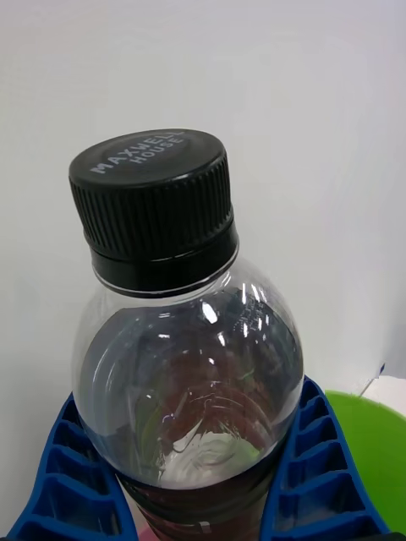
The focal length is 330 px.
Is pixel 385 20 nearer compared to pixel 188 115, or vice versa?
pixel 188 115

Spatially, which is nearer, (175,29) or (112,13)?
(112,13)

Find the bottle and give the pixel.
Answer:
(194, 379)

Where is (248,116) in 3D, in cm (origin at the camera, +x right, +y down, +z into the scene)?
(3.6, -12.1, 25.7)

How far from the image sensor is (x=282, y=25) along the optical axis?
10.28 inches

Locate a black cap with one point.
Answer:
(152,199)

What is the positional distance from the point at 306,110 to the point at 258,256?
0.145m

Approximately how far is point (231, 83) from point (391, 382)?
75.0 cm

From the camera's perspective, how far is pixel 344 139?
0.374 meters

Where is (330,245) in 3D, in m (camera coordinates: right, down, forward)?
(0.158, -0.033, 0.408)

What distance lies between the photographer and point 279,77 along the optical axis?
0.272 metres

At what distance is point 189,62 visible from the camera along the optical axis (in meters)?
0.208

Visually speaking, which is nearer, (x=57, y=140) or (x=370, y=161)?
(x=57, y=140)

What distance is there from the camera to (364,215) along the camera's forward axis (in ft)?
1.523

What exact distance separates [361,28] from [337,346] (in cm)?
40.5

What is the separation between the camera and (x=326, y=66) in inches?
12.47

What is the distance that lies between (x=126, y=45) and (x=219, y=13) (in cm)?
8.1

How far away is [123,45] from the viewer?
177 millimetres

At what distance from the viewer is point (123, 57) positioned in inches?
7.04
